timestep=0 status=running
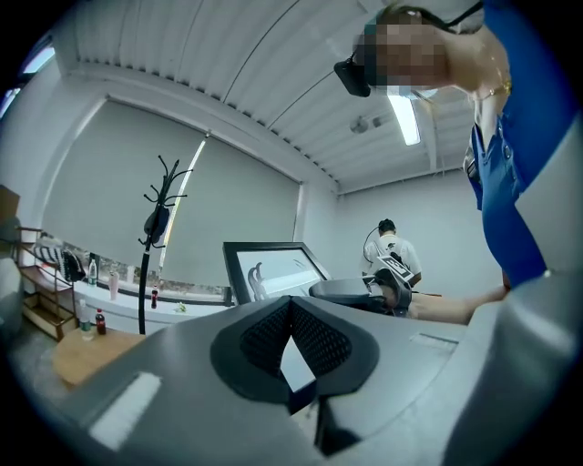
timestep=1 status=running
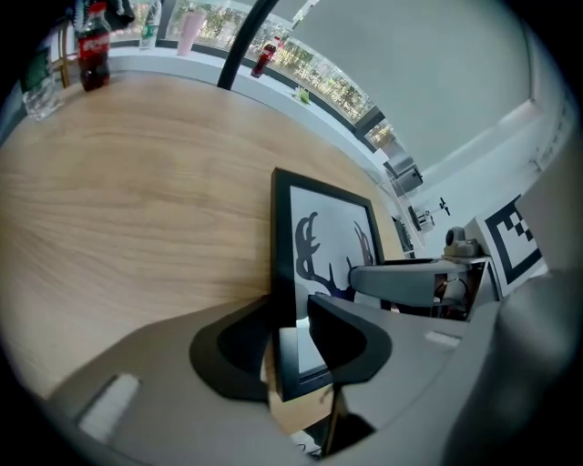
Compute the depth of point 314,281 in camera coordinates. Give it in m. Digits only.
0.1
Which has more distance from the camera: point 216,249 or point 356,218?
point 356,218
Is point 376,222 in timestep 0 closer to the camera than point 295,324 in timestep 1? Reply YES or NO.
NO.
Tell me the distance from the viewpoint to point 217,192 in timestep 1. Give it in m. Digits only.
0.1
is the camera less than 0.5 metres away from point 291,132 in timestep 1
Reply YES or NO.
YES.
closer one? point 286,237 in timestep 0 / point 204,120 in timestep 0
point 204,120 in timestep 0
